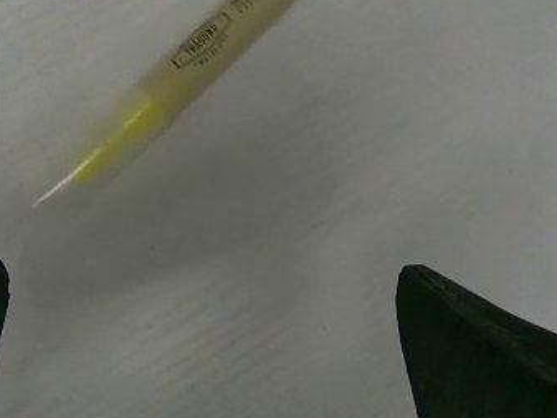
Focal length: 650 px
Input: How much lateral travel brings the tool tip in line with the yellow pencil at (x=253, y=12)?
Output: Right by 0.013 m
Input: After going 0.13 m forward, am I still short of the yellow pencil at (x=253, y=12)? Reply YES or NO.
Output: NO
